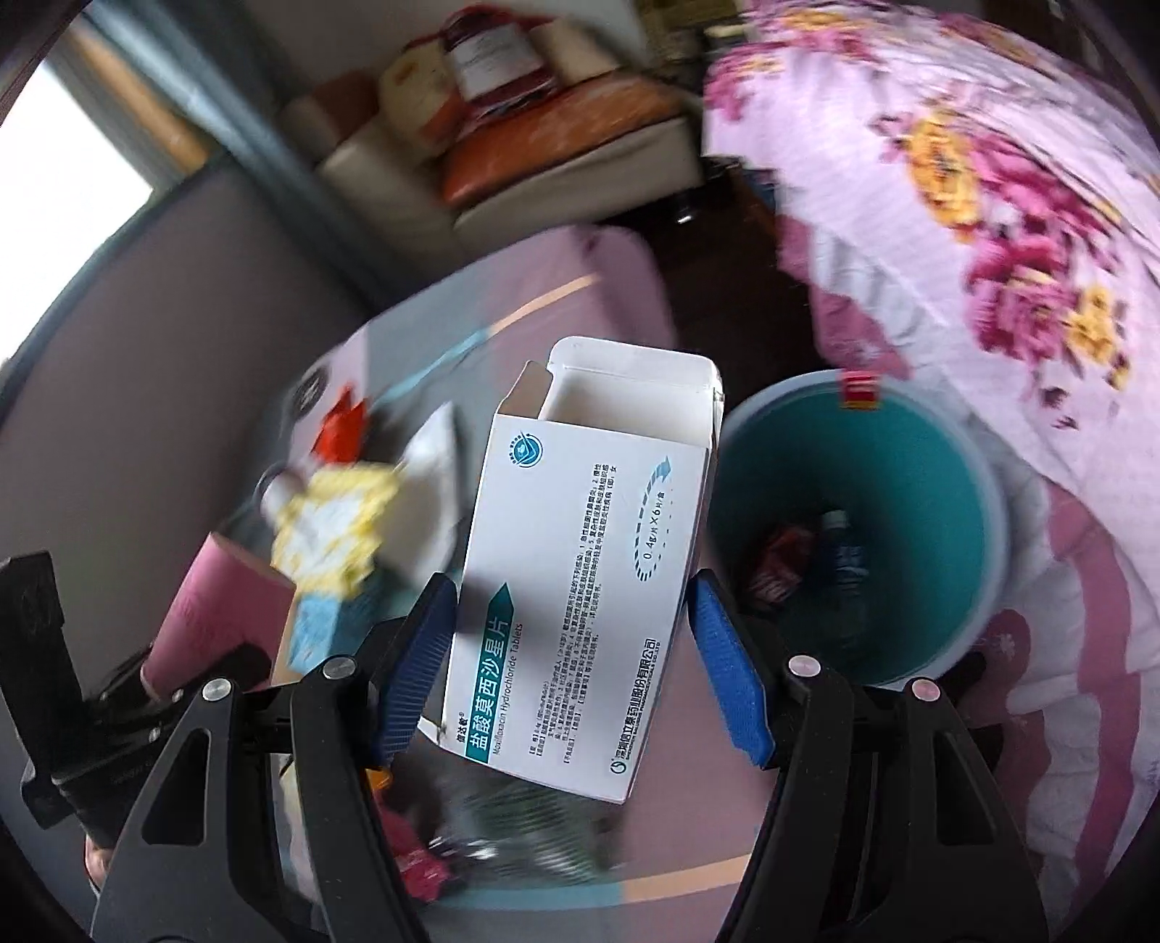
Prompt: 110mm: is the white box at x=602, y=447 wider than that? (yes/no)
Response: No

